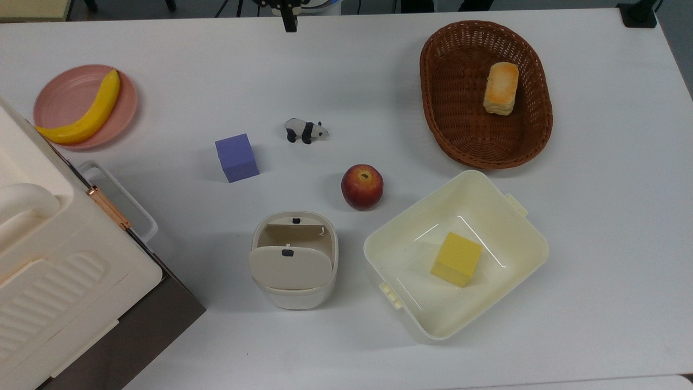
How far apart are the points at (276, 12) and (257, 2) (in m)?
0.027
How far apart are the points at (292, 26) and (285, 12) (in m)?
0.023
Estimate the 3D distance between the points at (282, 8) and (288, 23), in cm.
2.1
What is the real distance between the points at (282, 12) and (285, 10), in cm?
0.5
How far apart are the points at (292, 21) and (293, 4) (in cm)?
3.1
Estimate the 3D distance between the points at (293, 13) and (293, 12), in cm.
0.1
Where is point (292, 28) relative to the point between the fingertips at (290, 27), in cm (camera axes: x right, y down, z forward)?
0.4, 0.5, -1.3
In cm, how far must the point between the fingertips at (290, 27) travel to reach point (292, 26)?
1.6
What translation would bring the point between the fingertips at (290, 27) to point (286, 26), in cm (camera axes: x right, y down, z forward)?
-0.4, 0.3, -1.6
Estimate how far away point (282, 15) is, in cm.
61.8
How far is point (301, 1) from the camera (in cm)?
59.6
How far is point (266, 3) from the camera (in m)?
0.604
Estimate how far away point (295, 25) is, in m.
0.635
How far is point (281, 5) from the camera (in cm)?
60.5
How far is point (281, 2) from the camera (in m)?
0.605
